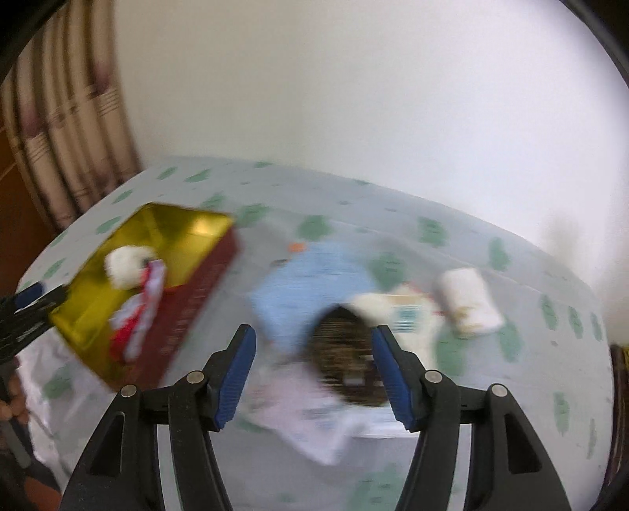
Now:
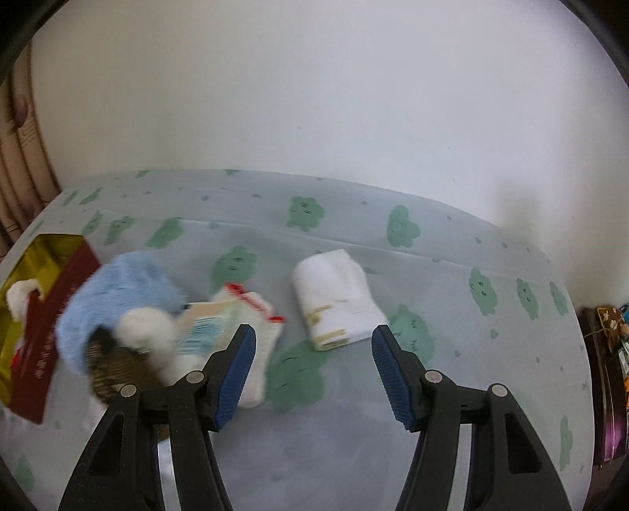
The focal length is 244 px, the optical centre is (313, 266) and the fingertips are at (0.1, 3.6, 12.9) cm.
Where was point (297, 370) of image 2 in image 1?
[449, 352]
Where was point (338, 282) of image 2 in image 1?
[475, 291]
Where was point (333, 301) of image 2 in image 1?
[474, 304]
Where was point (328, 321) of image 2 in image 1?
[472, 317]
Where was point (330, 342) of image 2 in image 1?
[471, 332]
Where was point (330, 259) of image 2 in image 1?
[469, 273]
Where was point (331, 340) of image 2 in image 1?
[473, 330]
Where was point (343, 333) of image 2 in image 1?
[481, 326]
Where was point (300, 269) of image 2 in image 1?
[448, 278]
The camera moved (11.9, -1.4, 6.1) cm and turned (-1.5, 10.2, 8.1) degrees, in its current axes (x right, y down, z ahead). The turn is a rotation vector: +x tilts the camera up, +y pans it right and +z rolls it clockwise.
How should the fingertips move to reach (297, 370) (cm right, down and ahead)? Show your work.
Same point in image 1: (449, 352)
Lens distortion: too large to triangulate
Depth by eye: about 17.0 cm
Right of the camera: about -1.2 cm
Down from the camera: about 7.8 cm
From the fingertips = (right, down, depth) - fingertips = (-1.2, 7.8, 17.0) - (0.1, 3.6, 12.9) = (-1.3, 4.2, 4.1) cm
Is that point where the fingertips would close? no
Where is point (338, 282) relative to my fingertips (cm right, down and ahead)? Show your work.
Same point in image 1: (475, 291)
Lens distortion: too large to triangulate
Depth by eye: about 19.3 cm
Right of the camera = (x - centre x) * depth / focal length = (338 - 313) * 19.3 / 244 = 2.0 cm
Down from the camera = (y - centre y) * depth / focal length = (282 - 266) * 19.3 / 244 = 1.3 cm
From the fingertips = (right, down, depth) - fingertips = (2.0, 1.3, 19.3) - (0.1, 3.6, 12.9) = (1.9, -2.3, 6.4) cm
Is that point where the fingertips would close? no
